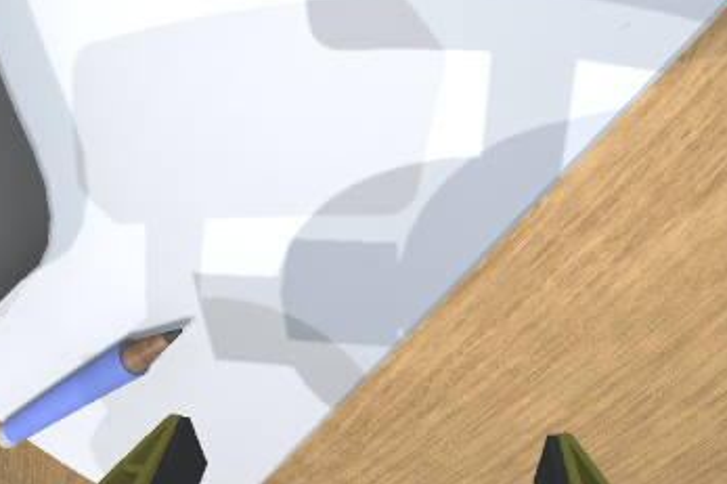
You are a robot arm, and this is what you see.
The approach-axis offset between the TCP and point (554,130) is 33 millimeters.
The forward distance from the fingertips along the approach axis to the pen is 30 millimeters.
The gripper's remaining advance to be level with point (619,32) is 32 millimeters.
